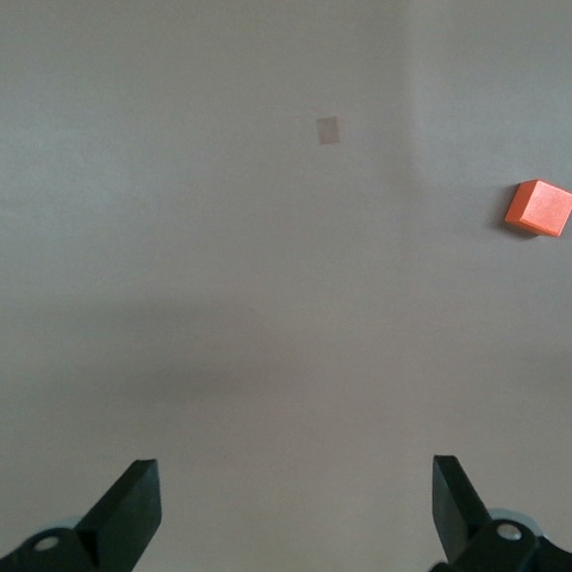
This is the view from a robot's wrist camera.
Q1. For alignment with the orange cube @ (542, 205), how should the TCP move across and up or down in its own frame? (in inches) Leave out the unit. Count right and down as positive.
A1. 9.5, -4.9

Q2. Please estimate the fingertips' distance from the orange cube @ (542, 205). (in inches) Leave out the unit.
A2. 17.3

